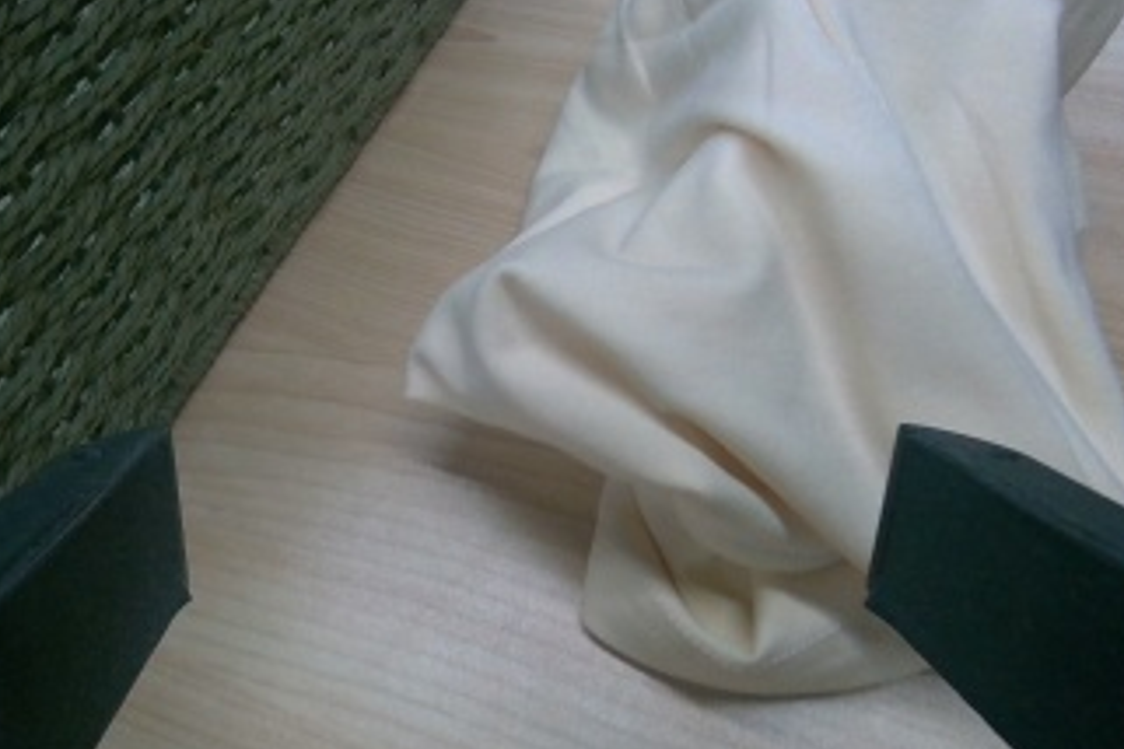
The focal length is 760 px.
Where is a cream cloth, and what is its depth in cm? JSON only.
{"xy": [786, 281], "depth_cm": 13.5}
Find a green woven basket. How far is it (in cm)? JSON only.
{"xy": [33, 162], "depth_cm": 14.0}
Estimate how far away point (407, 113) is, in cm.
26.1
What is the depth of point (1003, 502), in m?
0.072
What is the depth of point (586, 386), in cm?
13.7
